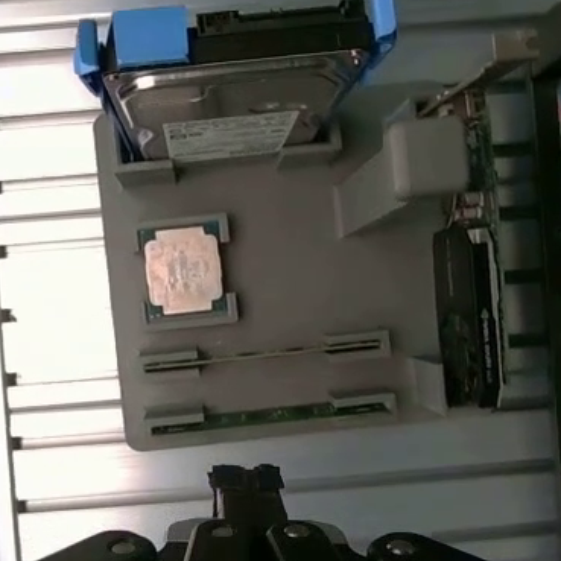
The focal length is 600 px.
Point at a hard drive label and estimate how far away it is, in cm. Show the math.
Position in the image: (251, 134)
Opposite edges: (166, 143), (288, 131)
Span in the image = sqrt((288 - 166)^2 + (143 - 131)^2) = 123 px
Real span: about 6.2 cm
Distance from the camera = focal length * real span / span in the image = 600 * 6.2 / 123 = 30.2 cm
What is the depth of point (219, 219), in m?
0.353
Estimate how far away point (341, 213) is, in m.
0.362
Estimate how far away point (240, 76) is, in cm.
22.4
